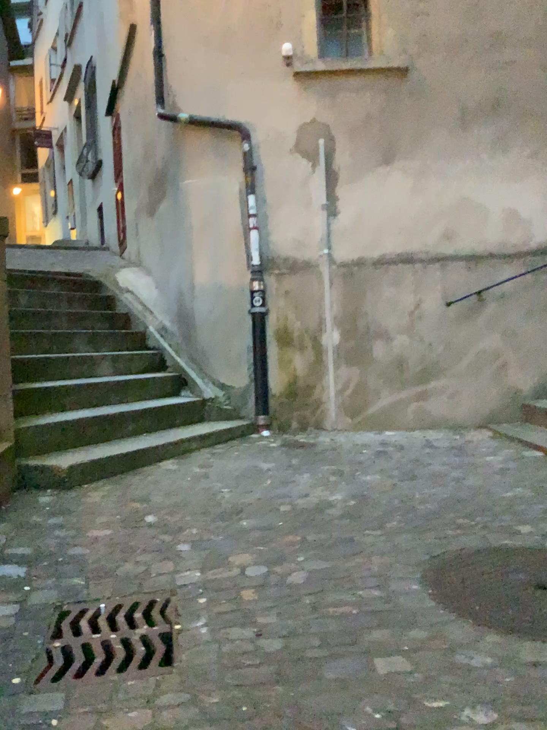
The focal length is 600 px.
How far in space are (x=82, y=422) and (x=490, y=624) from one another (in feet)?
8.87

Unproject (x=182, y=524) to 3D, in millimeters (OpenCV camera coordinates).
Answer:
(-392, 731, 2613)

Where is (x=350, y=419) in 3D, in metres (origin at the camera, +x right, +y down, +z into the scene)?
(0.60, 0.48, 4.60)

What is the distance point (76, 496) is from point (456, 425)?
280 centimetres

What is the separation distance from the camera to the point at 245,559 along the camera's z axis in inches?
87.8

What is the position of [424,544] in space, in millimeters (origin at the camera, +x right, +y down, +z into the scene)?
(576, 709, 2266)

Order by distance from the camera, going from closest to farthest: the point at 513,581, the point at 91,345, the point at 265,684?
the point at 265,684
the point at 513,581
the point at 91,345

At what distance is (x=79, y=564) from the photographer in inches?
87.6

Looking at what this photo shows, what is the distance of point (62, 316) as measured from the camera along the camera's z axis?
4984mm

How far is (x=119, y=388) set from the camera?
4.28 meters

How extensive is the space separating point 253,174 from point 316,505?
9.70 feet

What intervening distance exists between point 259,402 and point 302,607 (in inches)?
112

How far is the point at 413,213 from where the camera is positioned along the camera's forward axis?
476 cm

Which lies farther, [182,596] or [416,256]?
[416,256]

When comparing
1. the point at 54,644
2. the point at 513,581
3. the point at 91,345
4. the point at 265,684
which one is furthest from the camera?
the point at 91,345

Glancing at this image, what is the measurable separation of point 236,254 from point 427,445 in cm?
210

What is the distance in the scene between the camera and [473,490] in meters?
2.90

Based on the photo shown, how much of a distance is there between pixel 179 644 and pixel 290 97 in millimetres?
4312

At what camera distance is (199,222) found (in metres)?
4.85

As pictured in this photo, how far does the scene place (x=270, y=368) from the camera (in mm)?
4664

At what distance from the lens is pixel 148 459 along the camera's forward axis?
11.8 ft

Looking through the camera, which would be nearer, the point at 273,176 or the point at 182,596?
the point at 182,596
